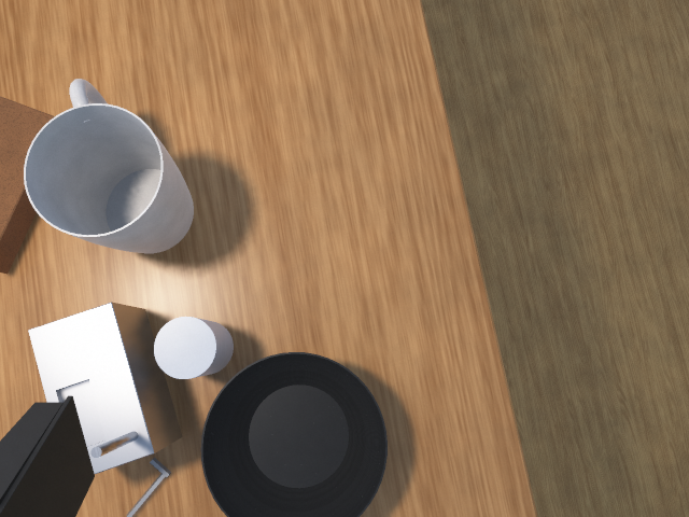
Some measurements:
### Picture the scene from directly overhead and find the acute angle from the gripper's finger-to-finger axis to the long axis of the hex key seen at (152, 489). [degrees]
~51°

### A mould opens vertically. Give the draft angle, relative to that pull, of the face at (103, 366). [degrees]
~90°

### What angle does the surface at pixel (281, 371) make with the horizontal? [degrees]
~62°

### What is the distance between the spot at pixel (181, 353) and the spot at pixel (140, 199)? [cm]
~13.7 cm

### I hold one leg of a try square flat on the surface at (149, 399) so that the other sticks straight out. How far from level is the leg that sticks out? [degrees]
~0°

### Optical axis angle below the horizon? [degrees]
~81°

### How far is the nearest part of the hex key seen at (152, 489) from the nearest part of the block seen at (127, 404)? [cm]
~0.7 cm

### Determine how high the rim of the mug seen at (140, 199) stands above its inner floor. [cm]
~10.2 cm

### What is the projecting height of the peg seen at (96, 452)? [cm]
~5.6 cm

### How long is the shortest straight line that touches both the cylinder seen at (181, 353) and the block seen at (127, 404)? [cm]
~1.5 cm

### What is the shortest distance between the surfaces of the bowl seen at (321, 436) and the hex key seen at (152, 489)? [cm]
~4.9 cm

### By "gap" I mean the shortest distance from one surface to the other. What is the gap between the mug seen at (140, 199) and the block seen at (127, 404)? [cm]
~3.5 cm

